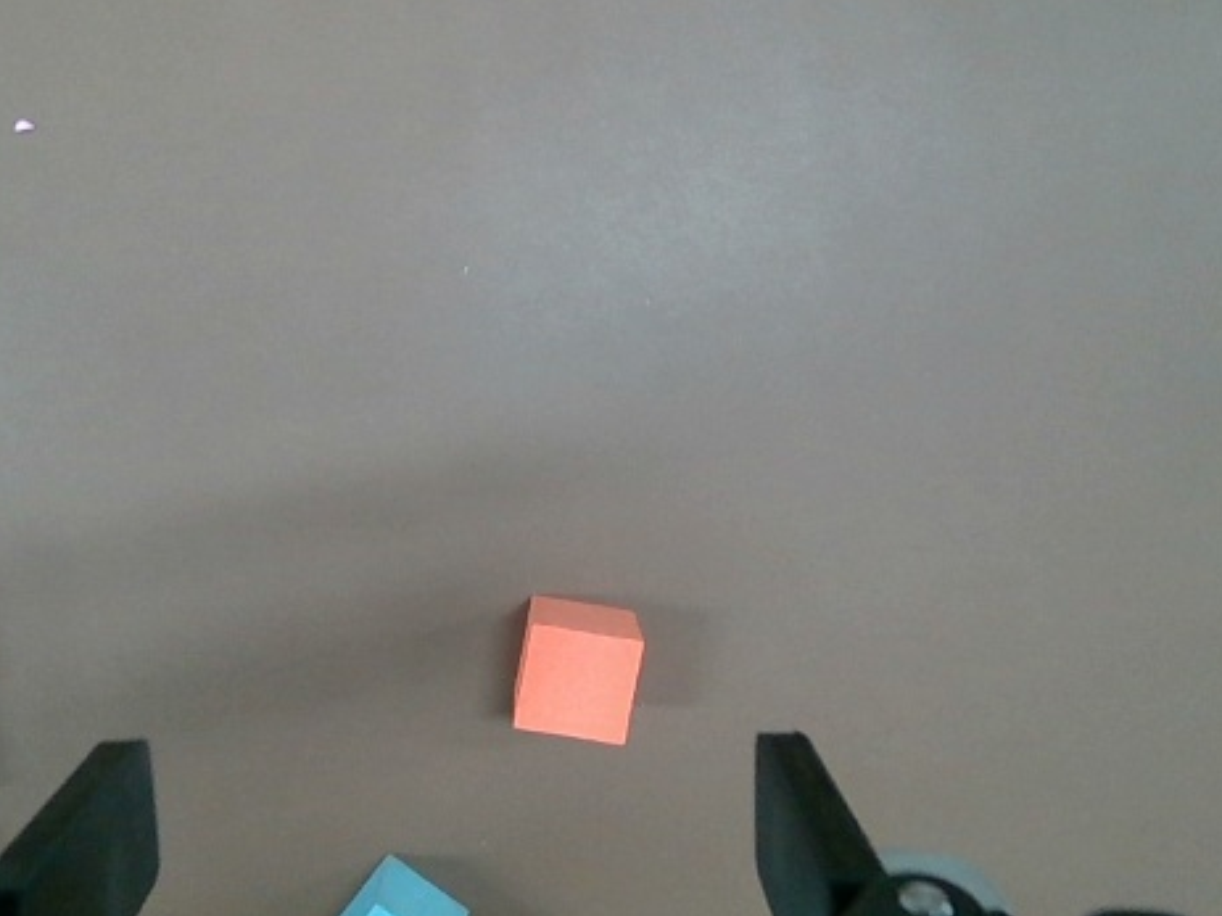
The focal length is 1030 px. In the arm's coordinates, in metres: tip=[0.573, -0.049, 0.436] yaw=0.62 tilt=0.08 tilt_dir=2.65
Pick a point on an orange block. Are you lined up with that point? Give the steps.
Orange block: at (576, 690)
Going straight down, the gripper lands at: (529, 446)
Offset right in the picture ~ 0.025 m
Offset up in the picture ~ -0.126 m
Picture right, in the arm's axes = (cos(yaw), sin(yaw)) = (cos(0.62), sin(0.62)) = (0.814, 0.581)
Picture up, in the arm's axes = (-sin(yaw), cos(yaw)) = (-0.581, 0.814)
Move = offset right * picture right + offset up * picture up = 0.025 * (0.814, 0.581) + (-0.126) * (-0.581, 0.814) = (0.094, -0.088) m
Target = tip + move = (0.573, -0.049) + (0.094, -0.088) = (0.667, -0.137) m
Length of the move = sqrt(0.094**2 + (-0.088)**2) = 0.129 m
Lined up (within 0.02 m)? 0.129 >= 0.02, so no
